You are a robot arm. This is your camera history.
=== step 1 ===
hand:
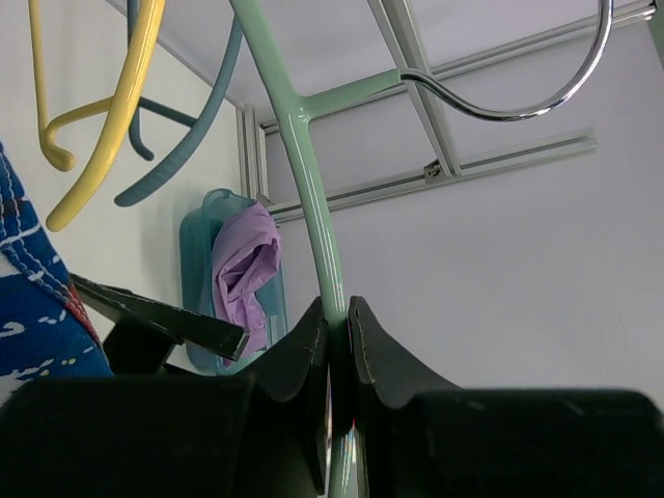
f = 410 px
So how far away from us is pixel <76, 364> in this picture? 0.136 m
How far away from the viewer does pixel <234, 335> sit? 0.264 m
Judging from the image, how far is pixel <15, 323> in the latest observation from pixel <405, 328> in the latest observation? 0.853 m
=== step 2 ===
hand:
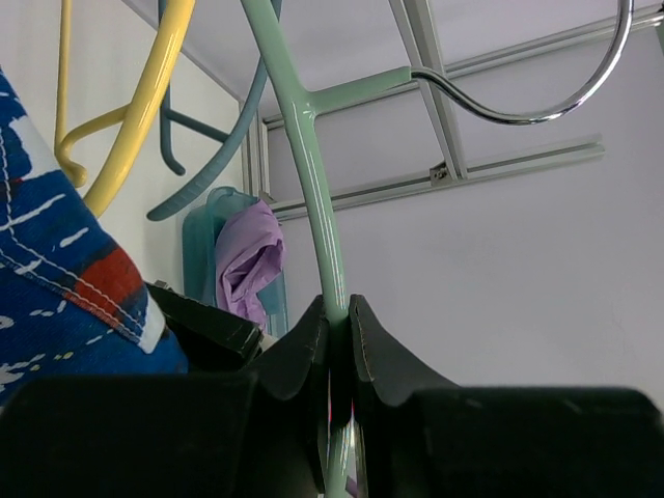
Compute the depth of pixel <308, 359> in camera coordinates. 0.085 m
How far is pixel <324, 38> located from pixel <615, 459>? 0.956 m
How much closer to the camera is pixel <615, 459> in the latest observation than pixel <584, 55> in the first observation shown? 0.859 m
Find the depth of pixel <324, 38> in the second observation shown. 0.862 m
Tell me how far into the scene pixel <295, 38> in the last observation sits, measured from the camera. 0.855 m
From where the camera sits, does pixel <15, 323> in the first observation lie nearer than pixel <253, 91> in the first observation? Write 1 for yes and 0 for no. 1
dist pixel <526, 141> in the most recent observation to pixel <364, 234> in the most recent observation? 0.424 m
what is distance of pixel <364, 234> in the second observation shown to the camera 1.001 m
